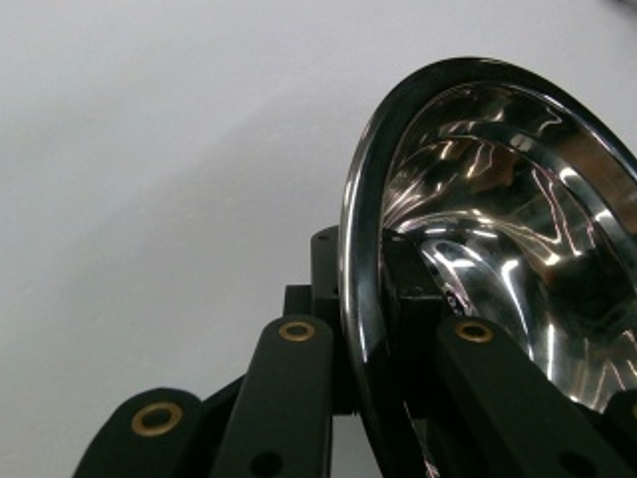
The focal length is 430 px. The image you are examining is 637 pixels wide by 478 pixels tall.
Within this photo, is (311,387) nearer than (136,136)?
Yes

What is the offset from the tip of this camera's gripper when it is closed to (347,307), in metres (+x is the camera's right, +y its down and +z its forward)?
(-0.005, 0.005, -0.037)

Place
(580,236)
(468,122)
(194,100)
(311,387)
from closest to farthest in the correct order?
(311,387) → (468,122) → (580,236) → (194,100)

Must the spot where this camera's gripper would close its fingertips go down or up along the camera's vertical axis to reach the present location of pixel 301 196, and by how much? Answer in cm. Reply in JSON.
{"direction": "up", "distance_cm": 2.6}

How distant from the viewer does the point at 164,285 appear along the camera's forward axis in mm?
157

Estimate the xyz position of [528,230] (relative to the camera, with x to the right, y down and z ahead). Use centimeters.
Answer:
(8.3, -0.4, 16.9)

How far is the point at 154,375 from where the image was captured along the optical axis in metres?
0.146

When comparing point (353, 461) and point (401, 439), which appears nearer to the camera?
point (401, 439)

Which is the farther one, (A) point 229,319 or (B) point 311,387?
(A) point 229,319

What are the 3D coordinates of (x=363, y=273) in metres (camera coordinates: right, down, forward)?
(0.008, 0.006, 0.079)

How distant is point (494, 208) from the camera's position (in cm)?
16.8

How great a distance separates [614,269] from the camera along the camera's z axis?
16.2 cm

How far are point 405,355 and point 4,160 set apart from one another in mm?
163

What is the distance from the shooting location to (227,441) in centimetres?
5.1

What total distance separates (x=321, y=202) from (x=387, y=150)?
9.5 cm

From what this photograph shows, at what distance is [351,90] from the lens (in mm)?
209

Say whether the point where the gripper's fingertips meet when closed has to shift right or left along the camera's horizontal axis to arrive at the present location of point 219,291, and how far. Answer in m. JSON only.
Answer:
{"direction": "left", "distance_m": 0.047}

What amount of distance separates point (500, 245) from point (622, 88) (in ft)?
0.560

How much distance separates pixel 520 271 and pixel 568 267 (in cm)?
1.8

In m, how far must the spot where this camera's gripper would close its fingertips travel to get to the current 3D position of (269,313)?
0.061

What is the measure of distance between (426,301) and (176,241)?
0.114 meters

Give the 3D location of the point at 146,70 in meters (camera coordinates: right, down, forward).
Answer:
(-0.074, -0.073, 0.186)

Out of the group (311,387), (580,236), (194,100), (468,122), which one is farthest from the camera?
(194,100)

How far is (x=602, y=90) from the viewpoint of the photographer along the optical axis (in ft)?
0.832

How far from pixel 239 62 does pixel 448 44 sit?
0.117 meters

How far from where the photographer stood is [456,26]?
0.243 meters

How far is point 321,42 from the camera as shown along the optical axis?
8.47 inches
